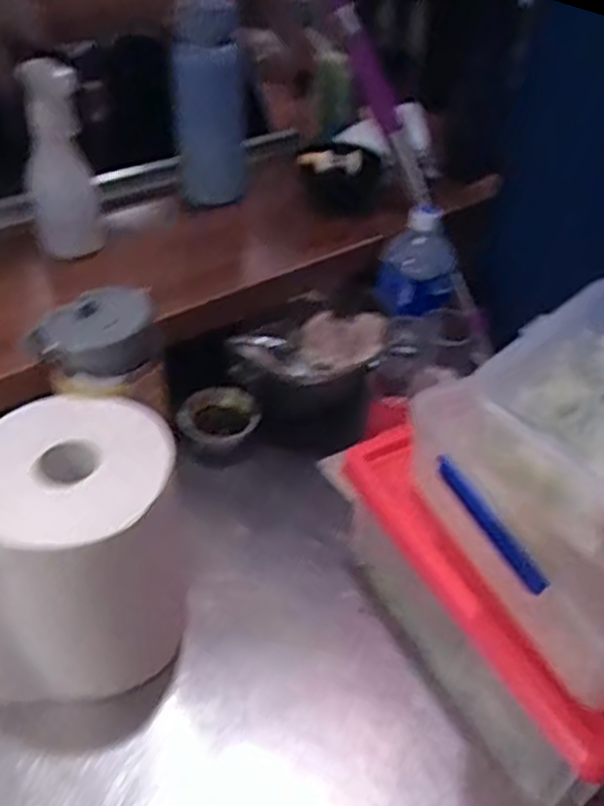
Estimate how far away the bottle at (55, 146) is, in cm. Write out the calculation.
Edge pixels: (37, 57), (76, 259)
Real span ≈ 20.8 cm
Apparent span = √((76 - 37)² + (259 - 57)²) = 206 px
Focal length ≈ 720 px
Depth = focal length × real span / apparent span = 720 × 20.8 / 206 = 72.7 cm
